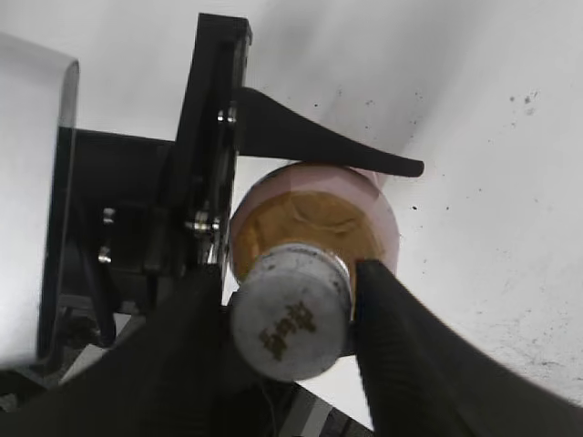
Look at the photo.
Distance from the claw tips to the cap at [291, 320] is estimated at 0.015 m.
